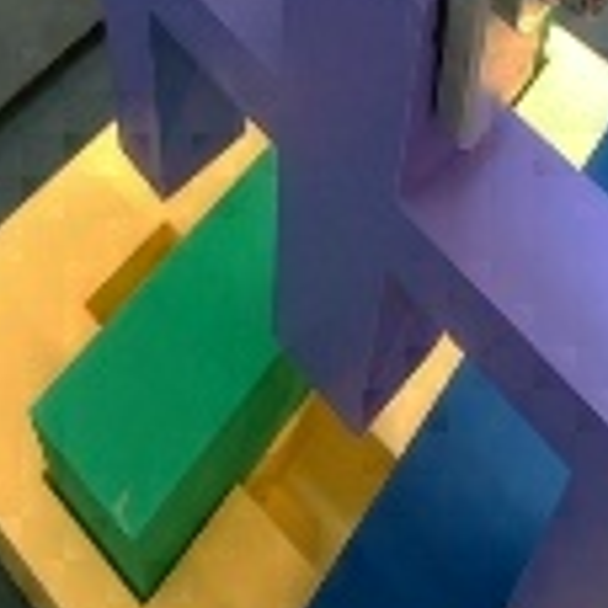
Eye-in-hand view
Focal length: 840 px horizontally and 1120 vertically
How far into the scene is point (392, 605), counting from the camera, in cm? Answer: roughly 18.7 cm
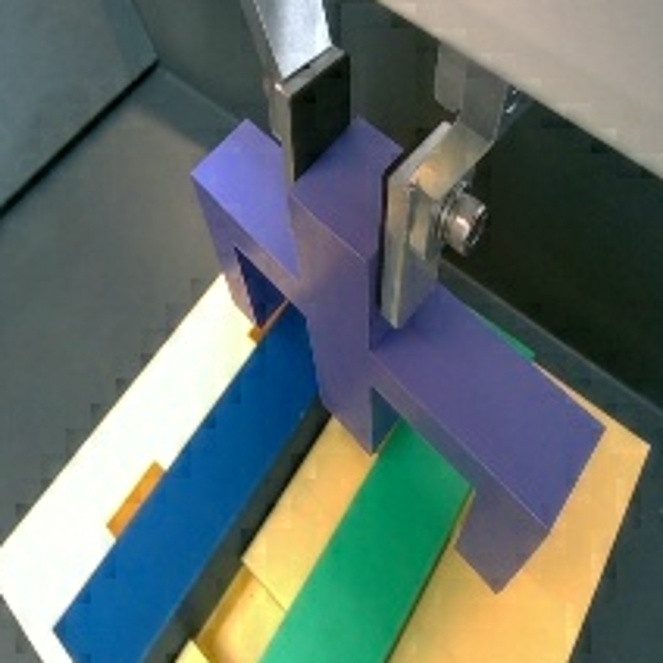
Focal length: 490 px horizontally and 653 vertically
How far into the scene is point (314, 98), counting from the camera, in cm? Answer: roughly 13.6 cm
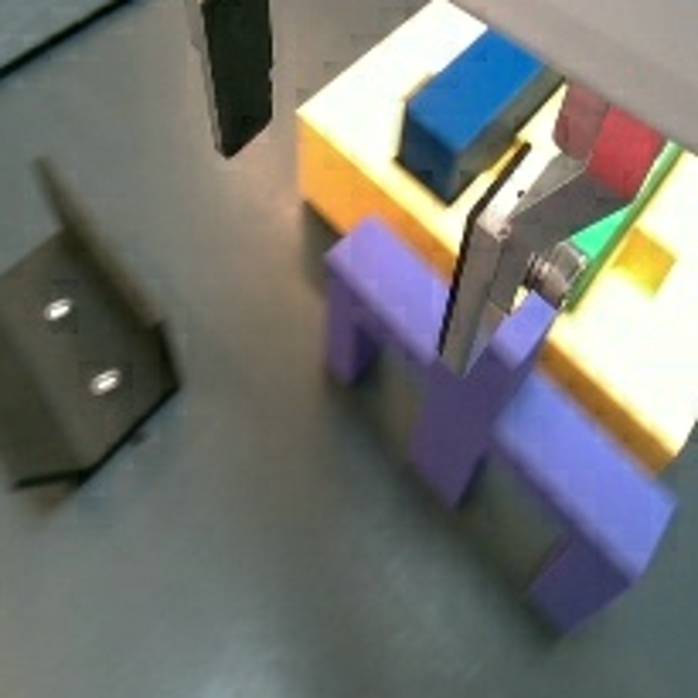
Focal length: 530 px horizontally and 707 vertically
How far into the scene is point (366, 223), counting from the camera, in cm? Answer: roughly 25.5 cm
